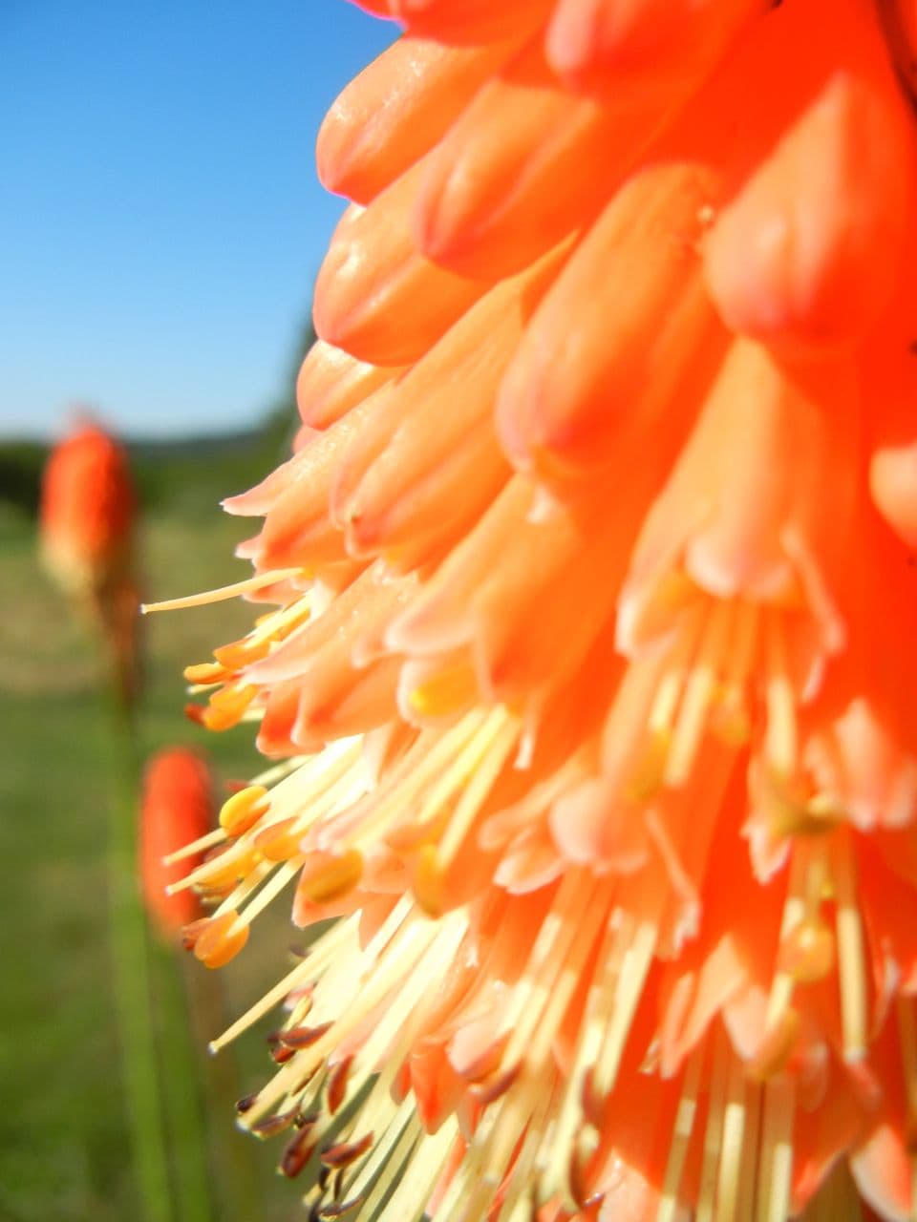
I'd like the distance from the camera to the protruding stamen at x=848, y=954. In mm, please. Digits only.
162
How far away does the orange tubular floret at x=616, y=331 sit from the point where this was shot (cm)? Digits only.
15.7
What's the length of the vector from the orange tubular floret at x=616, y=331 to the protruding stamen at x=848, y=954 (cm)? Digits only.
5.4
